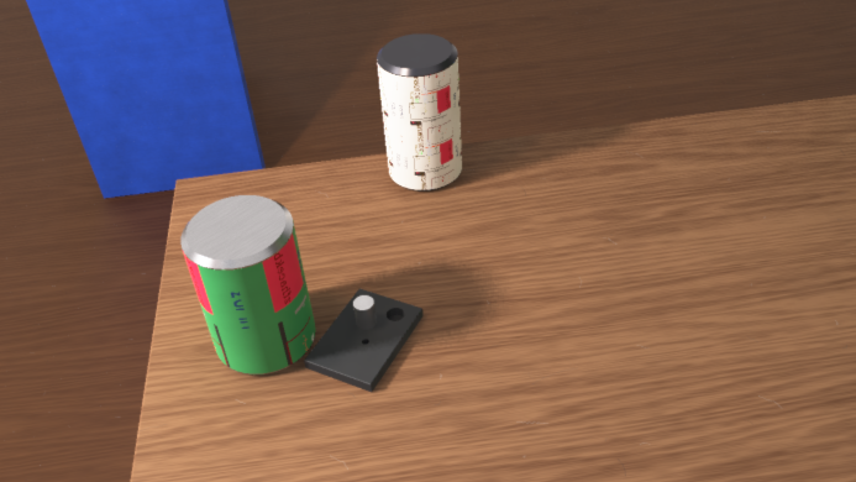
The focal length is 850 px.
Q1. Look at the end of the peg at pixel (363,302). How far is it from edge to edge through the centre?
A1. 15 mm

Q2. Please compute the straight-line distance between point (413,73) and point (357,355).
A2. 227 mm

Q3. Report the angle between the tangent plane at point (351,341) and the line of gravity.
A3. 90°

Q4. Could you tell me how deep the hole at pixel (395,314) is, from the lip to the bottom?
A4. 8 mm

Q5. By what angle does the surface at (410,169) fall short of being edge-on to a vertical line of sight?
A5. 0°

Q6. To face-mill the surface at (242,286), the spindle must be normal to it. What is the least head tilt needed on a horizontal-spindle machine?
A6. 0°

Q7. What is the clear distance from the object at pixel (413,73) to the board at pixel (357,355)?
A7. 131 mm

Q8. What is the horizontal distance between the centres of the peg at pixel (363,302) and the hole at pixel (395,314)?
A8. 22 mm

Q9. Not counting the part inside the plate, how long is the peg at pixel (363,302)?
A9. 21 mm

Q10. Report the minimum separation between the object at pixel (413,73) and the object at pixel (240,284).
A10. 161 mm

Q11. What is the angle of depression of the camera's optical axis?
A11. 41°

